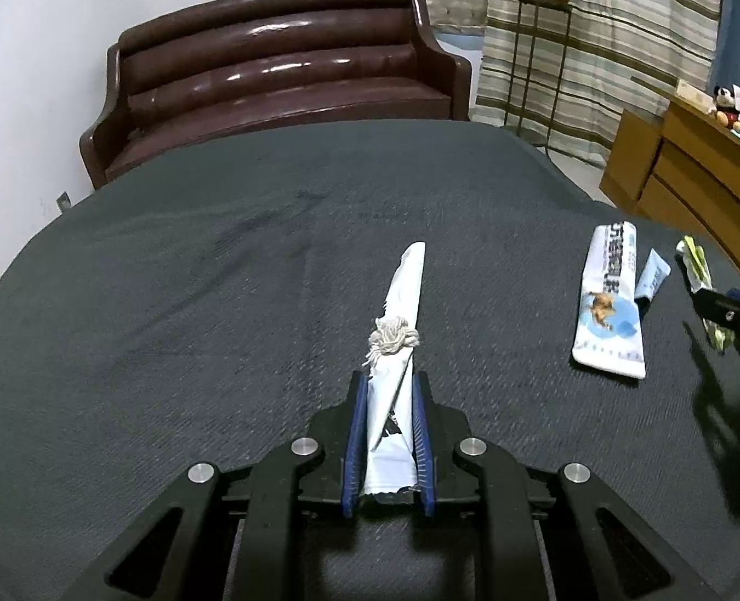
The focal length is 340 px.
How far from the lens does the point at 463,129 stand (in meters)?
0.383

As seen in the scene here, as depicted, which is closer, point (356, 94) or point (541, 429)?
point (541, 429)

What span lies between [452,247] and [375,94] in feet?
4.975

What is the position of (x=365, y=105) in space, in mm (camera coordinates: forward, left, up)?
(1320, 32, 860)

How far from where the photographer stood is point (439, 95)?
1395mm

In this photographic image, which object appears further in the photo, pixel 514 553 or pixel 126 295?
pixel 126 295

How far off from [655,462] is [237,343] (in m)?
0.209

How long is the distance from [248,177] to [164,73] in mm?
1778

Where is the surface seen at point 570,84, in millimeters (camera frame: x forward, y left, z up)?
(1360, -1099, 1218)

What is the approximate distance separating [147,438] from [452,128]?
43.8 cm

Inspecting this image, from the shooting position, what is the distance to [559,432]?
0.388ft

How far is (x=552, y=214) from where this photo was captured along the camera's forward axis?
0.225 meters

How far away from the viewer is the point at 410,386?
0.381 feet

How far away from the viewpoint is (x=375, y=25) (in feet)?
4.743

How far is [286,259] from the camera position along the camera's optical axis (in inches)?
7.64

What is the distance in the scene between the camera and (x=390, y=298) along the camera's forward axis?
0.149 meters

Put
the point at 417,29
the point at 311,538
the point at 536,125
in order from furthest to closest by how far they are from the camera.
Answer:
1. the point at 536,125
2. the point at 417,29
3. the point at 311,538

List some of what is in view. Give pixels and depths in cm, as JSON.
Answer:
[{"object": "white tube", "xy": [610, 301], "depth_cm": 14.2}]
